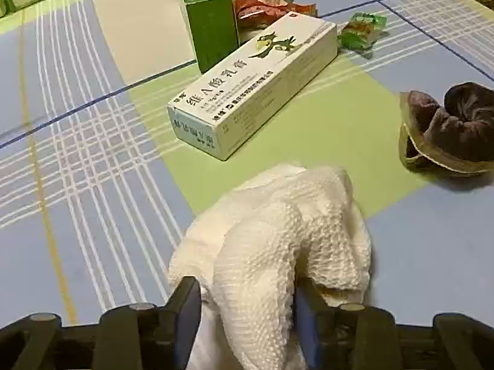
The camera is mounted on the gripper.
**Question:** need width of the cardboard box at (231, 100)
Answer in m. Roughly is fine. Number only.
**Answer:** 0.05

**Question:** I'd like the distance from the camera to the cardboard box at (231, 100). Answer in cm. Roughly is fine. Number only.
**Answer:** 25

